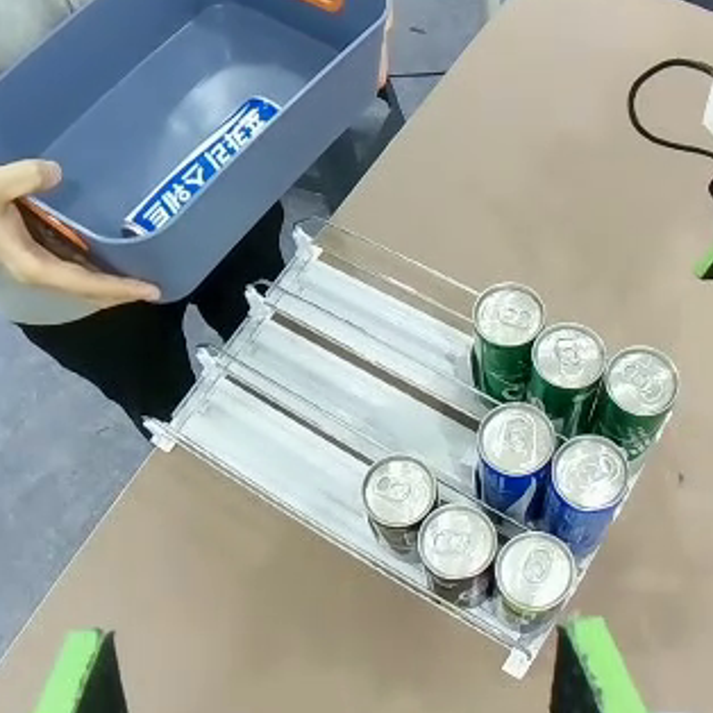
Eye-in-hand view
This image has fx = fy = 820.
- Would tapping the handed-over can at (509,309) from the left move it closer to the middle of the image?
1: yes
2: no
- 2
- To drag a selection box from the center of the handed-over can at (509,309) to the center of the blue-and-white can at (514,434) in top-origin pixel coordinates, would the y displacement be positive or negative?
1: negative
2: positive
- 2
